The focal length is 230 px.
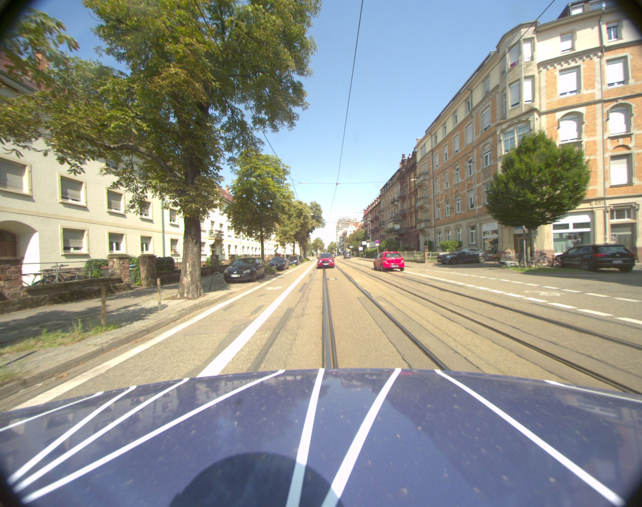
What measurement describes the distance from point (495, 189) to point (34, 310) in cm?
2348

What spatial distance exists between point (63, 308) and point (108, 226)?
35.6 ft

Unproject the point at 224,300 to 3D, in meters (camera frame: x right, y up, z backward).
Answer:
(-3.71, -1.69, -8.52)

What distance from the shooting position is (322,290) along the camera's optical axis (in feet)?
33.3

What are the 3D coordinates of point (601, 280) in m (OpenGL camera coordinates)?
(12.90, -1.13, -10.42)

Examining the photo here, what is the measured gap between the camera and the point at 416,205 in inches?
1613

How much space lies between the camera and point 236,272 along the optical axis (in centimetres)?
1271

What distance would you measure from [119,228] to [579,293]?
83.6ft

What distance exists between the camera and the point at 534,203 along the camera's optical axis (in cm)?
1415

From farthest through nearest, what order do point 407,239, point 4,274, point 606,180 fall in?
1. point 407,239
2. point 606,180
3. point 4,274

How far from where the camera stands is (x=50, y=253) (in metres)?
12.3

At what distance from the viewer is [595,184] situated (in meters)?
17.7

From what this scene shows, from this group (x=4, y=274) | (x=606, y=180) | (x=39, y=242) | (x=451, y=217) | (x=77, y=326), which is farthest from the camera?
(x=451, y=217)

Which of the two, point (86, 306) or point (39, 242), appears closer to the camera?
point (86, 306)

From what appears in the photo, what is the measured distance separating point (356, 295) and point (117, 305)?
8.34m

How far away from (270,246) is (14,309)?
5722cm

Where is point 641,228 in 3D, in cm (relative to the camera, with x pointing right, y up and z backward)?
(2392, 208, -1690)

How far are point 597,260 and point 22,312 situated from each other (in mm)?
25516

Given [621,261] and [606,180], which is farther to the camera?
[606,180]

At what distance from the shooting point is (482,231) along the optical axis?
953 inches

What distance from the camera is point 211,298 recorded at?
8.39 metres

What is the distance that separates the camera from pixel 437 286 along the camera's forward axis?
9916 millimetres

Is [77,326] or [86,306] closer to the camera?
[77,326]
